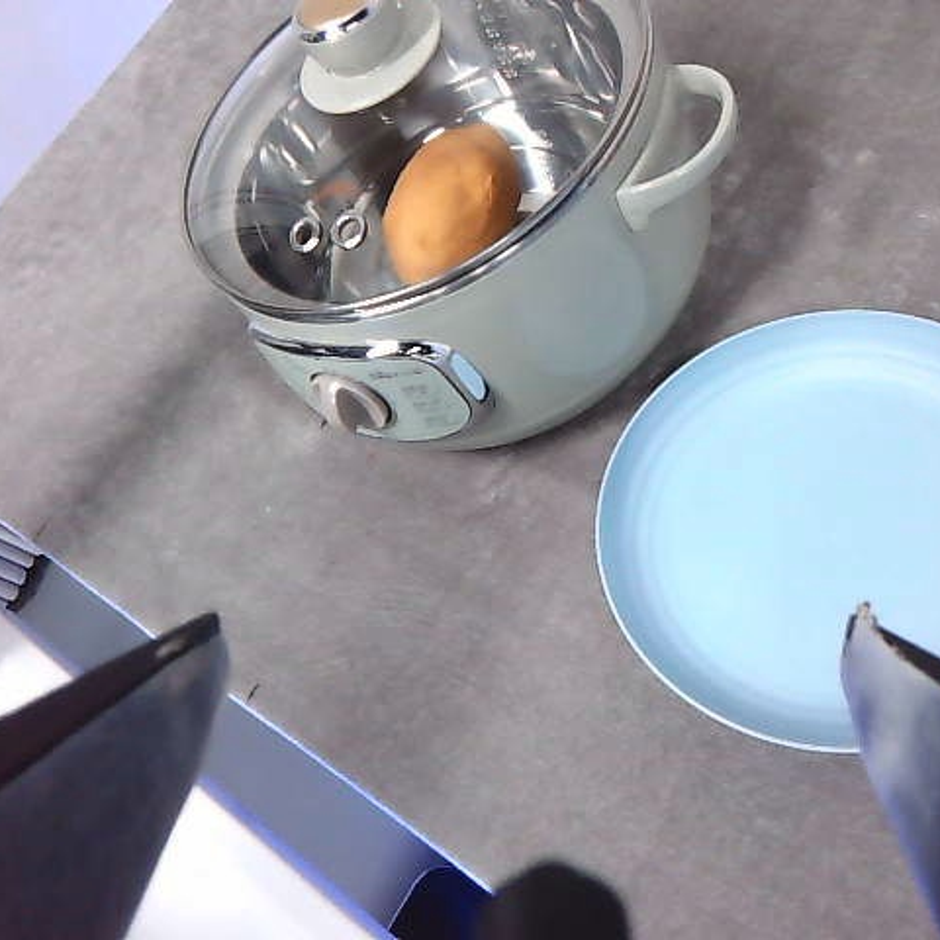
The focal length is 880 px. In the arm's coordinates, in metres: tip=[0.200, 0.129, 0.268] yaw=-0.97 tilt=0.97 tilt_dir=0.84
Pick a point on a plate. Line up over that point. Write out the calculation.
Plate: pixel (850, 517)
Where the gripper would land: (740, 875)
Gap right in the image ≈ 0.065 m
Gap up in the image ≈ 0.139 m
Image right, in the arm's axes = (cos(yaw), sin(yaw)) = (cos(-0.97), sin(-0.97)) = (0.565, -0.825)
Image up, in the arm's axes = (-sin(yaw), cos(yaw)) = (0.825, 0.565)
Move = gap right * image right + gap up * image up = 0.065 * (0.565, -0.825) + 0.139 * (0.825, 0.565) = (0.151, 0.025) m
New position = tip + move = (0.200, 0.129) + (0.151, 0.025) = (0.351, 0.154) m
Distance to move = sqrt(0.151^2 + 0.025^2) = 0.153 m
Lined up to begin with (within 0.02 m)? 0.153 >= 0.02, so no
